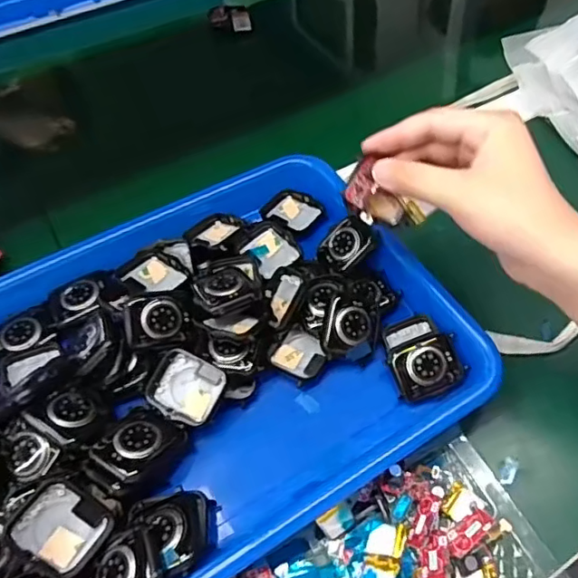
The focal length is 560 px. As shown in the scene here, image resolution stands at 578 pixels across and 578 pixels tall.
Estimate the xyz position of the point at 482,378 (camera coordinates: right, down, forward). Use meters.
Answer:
(0.117, 0.054, 0.324)

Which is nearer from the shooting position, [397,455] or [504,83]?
[397,455]

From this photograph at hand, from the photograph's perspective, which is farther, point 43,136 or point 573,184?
point 43,136

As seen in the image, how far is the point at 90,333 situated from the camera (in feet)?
1.195

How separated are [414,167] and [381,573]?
8.62 inches

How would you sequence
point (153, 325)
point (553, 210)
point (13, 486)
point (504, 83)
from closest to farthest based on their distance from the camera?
point (553, 210) → point (13, 486) → point (153, 325) → point (504, 83)

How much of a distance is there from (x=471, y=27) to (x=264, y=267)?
0.795 meters

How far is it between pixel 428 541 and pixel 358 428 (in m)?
0.072

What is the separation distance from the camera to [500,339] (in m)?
0.370

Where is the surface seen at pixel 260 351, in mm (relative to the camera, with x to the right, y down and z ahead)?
(-15, 38, 348)

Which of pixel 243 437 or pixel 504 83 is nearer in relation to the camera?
pixel 243 437

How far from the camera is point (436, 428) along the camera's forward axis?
0.322 m

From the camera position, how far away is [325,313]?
1.152 feet

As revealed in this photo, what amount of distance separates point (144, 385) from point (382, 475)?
0.148 meters

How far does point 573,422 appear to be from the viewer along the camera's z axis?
334mm

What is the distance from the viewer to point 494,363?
323 mm

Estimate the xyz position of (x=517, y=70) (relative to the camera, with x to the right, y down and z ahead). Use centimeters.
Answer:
(21.9, -20.9, 50.5)

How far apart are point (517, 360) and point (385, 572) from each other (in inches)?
6.32

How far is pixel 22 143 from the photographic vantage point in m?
1.214

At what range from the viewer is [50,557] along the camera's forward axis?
293mm

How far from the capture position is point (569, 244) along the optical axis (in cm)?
26.5

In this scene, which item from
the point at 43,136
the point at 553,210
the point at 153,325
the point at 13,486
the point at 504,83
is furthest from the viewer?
the point at 43,136
